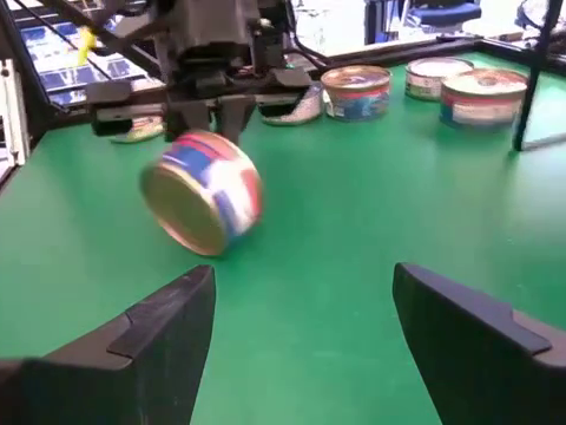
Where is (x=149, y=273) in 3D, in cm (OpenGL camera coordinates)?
(-9.8, -4.4, -27.7)

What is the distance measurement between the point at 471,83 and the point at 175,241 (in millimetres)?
351

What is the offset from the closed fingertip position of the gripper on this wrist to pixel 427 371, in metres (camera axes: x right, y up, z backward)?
(0.025, -0.018, 0.020)

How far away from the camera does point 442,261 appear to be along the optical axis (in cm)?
25.7

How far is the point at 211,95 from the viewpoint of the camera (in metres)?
0.301

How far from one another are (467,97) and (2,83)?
0.586 metres

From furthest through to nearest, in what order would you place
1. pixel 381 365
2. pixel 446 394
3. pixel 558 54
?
pixel 558 54 → pixel 381 365 → pixel 446 394

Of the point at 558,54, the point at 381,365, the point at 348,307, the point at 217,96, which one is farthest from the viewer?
the point at 558,54

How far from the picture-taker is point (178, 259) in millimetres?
286

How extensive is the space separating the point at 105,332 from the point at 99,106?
0.261 meters

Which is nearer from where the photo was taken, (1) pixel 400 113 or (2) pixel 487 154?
(2) pixel 487 154

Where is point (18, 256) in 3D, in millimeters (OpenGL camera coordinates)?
(-221, -37, -311)

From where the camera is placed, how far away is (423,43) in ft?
2.297

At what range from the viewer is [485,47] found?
659 mm

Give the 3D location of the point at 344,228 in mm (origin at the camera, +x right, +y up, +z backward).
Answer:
(48, -12, -297)

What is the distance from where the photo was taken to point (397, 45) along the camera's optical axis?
70.4 centimetres

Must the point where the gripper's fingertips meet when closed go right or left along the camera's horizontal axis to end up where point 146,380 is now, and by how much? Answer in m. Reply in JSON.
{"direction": "left", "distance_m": 0.031}

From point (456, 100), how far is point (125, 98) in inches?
12.99

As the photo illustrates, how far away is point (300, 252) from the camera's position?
279mm

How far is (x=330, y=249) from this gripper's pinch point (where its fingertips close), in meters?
0.170

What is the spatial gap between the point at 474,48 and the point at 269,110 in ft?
1.655

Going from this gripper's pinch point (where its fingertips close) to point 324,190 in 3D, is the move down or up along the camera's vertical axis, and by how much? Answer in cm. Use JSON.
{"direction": "up", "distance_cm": 3.9}

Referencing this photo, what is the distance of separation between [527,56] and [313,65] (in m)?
0.326

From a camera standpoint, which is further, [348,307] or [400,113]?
[400,113]

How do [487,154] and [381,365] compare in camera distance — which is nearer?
[381,365]

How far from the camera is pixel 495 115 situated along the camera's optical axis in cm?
39.9

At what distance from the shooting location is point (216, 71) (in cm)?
29.9
